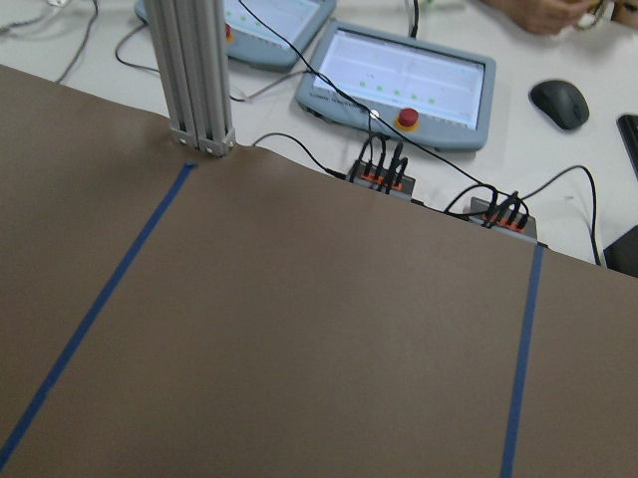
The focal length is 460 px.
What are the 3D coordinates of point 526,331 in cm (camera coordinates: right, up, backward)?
(20.7, -9.4, -46.2)

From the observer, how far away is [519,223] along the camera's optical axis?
60.1 centimetres

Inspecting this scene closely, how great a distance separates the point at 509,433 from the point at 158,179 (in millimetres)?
435

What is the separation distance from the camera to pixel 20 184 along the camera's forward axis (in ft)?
1.61

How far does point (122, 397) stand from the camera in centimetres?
39.5

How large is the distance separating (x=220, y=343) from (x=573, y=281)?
375mm

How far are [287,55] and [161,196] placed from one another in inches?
14.55

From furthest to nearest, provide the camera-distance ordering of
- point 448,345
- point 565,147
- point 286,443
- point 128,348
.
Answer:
1. point 565,147
2. point 448,345
3. point 128,348
4. point 286,443

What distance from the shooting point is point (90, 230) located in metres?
0.47

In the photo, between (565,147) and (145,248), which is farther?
(565,147)

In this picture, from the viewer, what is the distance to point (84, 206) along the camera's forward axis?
48.5cm

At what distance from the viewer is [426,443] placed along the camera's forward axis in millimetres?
400

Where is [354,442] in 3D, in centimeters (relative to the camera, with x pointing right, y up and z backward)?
(2.9, -17.6, -39.5)

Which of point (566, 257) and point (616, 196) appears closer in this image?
point (566, 257)

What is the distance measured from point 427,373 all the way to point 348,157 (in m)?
0.36

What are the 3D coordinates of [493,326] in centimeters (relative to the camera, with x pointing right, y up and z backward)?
(17.4, -8.9, -46.1)

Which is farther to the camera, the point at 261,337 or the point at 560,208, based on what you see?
the point at 560,208

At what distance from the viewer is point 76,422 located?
0.38 meters

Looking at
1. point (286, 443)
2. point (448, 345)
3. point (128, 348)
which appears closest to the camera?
point (286, 443)

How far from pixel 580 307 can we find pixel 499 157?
305 mm

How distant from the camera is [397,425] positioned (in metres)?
0.41

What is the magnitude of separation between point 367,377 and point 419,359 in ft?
0.18

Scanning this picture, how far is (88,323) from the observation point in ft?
1.39
